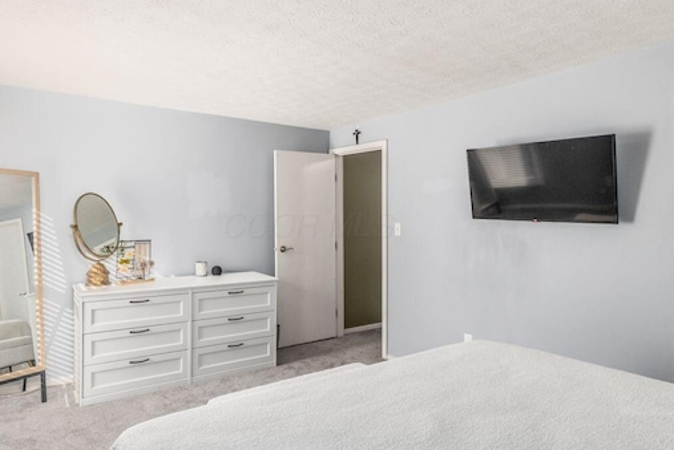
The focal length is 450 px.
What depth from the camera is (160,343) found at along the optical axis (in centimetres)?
324

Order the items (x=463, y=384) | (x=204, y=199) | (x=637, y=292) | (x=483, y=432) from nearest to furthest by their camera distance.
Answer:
(x=483, y=432)
(x=463, y=384)
(x=637, y=292)
(x=204, y=199)

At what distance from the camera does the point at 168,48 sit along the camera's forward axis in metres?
2.39

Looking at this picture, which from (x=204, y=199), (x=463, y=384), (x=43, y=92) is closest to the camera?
(x=463, y=384)

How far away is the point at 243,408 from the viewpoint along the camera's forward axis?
1.48 meters

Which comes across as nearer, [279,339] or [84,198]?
[84,198]

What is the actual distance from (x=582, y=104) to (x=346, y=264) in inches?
118

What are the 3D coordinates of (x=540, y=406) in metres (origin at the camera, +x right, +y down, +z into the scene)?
(0.69, 0.62, 1.58)

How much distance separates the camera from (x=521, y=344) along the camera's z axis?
3.16 m

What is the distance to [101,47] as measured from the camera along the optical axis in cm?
236

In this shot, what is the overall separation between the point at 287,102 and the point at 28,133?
1.96 meters

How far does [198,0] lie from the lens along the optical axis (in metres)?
1.86

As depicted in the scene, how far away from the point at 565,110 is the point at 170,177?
9.99 ft

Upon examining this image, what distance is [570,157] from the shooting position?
273cm

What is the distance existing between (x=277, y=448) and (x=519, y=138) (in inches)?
106

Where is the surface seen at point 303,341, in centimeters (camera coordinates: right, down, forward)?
(-35, 121, 459)

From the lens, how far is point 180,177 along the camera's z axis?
386cm

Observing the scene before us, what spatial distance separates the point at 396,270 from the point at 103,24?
295 cm

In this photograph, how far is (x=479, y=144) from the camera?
341 centimetres

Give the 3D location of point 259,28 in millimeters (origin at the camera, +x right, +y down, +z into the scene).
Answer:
(-381, -964, 2161)

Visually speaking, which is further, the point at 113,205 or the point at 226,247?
the point at 226,247

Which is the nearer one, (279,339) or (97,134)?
(97,134)

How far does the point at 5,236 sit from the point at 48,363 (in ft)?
3.48
